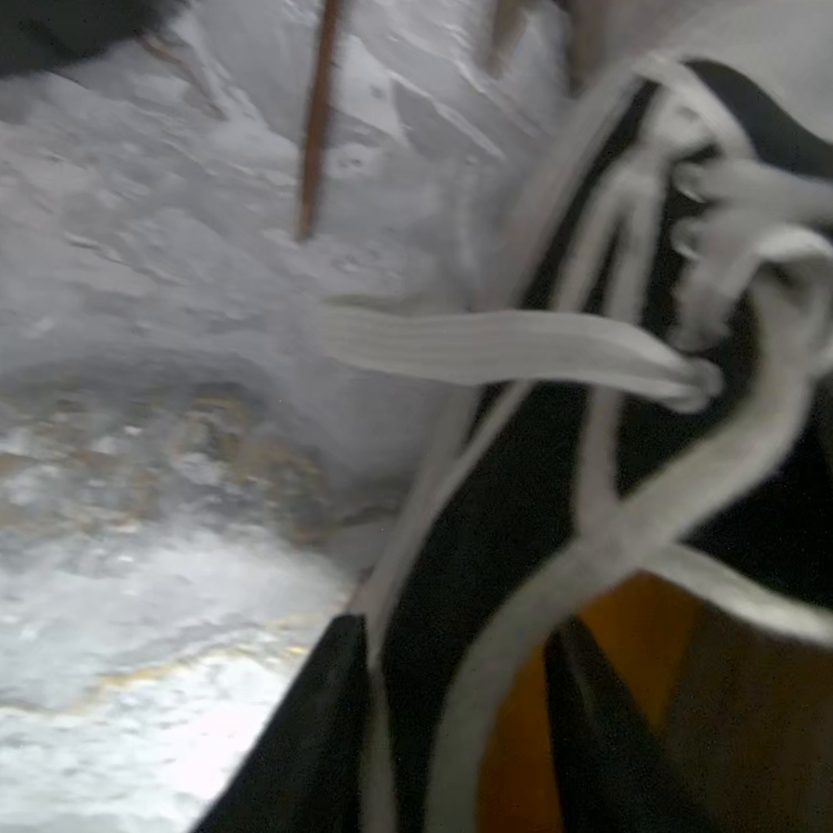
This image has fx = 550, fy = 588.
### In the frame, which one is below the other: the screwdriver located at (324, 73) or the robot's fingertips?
the robot's fingertips

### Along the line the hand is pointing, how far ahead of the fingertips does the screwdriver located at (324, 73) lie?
4.1 inches

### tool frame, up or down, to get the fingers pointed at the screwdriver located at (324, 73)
up

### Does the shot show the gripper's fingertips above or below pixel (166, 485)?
below

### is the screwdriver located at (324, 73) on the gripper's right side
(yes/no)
no

